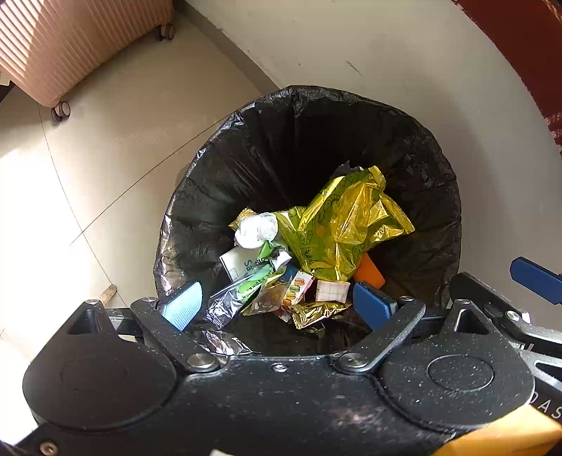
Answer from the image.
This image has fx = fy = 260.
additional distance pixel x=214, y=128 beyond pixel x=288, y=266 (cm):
30.0
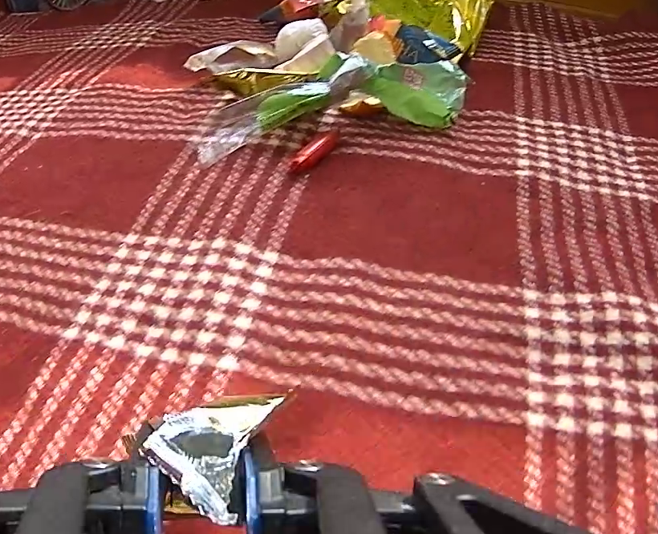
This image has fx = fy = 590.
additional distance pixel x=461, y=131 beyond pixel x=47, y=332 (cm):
11.3
